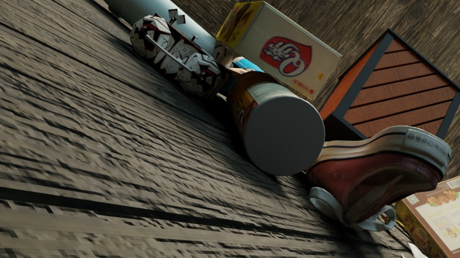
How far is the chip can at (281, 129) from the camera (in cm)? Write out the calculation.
Opposite edges: (269, 75), (269, 174)
Real span parallel to the image plane ≈ 11.0 cm
Span in pixels = 174 - 75 = 99 px
Focal length ≈ 490 px
Depth = focal length * real span / span in pixels = 490 * 11.0 / 99 = 54.4 cm
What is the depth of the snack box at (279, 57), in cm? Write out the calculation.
Opposite edges: (228, 14), (327, 81)
Real span parallel to the image plane ≈ 15.3 cm
Span in pixels = sqrt((327 - 228)^2 + (81 - 14)^2) = 120 px
Depth = focal length * real span / span in pixels = 490 * 15.3 / 120 = 62.5 cm
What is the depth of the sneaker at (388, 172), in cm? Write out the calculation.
Opposite edges: (306, 171), (446, 171)
Real span parallel to the image plane ≈ 14.4 cm
Span in pixels = 446 - 306 = 140 px
Depth = focal length * real span / span in pixels = 490 * 14.4 / 140 = 50.4 cm
